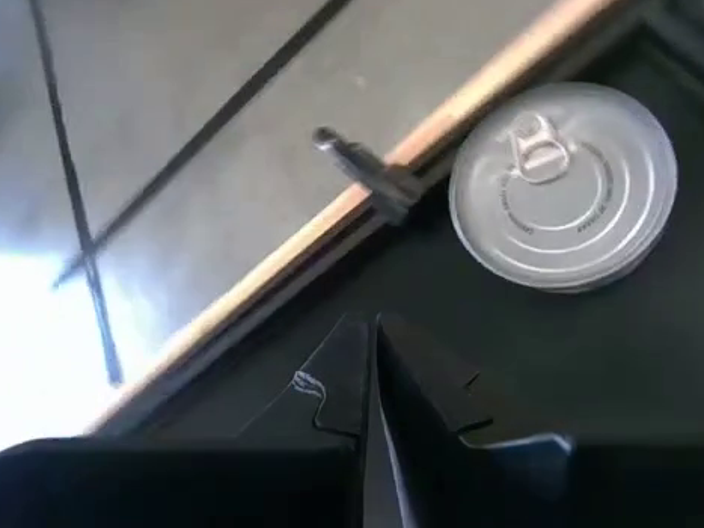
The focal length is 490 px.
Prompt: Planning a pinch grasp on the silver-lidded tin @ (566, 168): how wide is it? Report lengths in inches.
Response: 3.4

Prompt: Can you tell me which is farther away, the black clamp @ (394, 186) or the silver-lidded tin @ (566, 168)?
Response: black clamp

